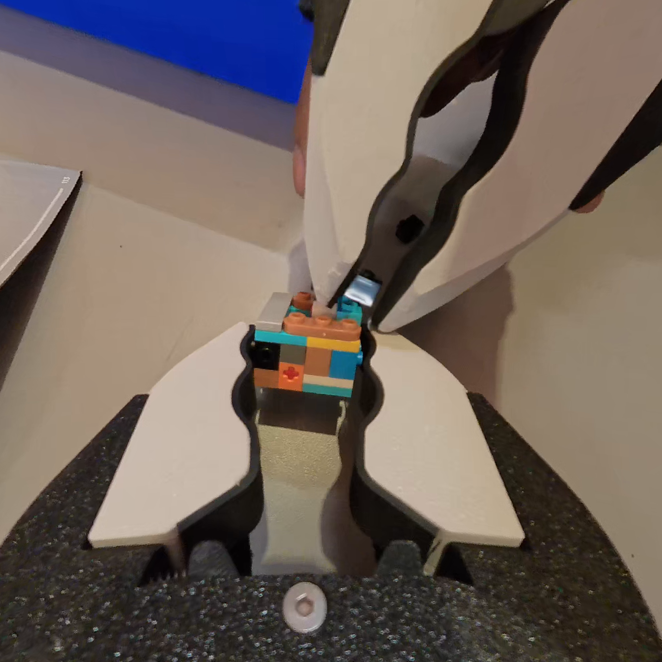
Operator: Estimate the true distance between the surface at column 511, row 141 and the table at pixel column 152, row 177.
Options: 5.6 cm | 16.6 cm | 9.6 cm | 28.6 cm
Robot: 16.6 cm
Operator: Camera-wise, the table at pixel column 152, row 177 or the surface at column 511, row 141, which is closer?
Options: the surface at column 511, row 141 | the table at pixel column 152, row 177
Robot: the surface at column 511, row 141
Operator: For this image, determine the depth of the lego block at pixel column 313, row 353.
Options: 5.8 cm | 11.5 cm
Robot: 11.5 cm
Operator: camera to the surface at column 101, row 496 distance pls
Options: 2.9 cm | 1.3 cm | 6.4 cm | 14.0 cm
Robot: 6.4 cm
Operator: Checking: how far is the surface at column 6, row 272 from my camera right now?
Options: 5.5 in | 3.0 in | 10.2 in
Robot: 5.5 in
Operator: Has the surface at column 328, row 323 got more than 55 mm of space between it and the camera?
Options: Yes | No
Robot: Yes
